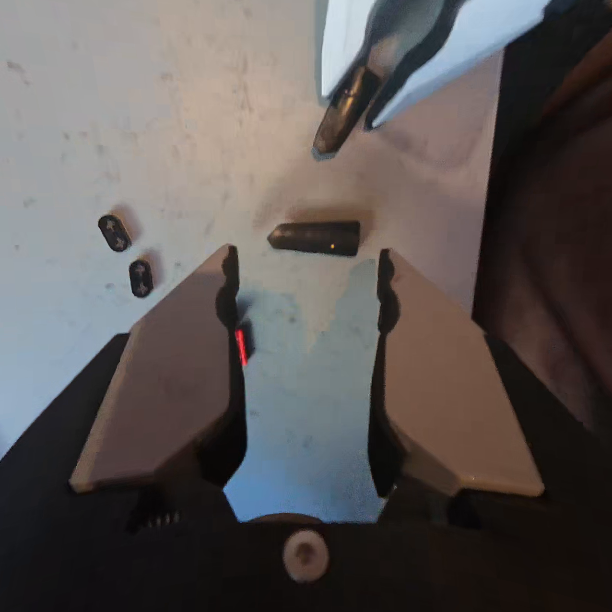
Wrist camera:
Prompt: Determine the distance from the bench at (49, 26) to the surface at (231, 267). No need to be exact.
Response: I get 11 cm.

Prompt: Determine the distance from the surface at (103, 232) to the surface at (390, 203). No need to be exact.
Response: I get 12 cm.

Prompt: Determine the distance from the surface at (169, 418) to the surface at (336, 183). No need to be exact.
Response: I get 12 cm.

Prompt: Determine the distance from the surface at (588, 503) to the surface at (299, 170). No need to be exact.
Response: I get 14 cm.

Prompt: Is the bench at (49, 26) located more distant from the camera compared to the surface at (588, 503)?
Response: yes

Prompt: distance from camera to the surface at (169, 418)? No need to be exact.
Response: 7 cm.

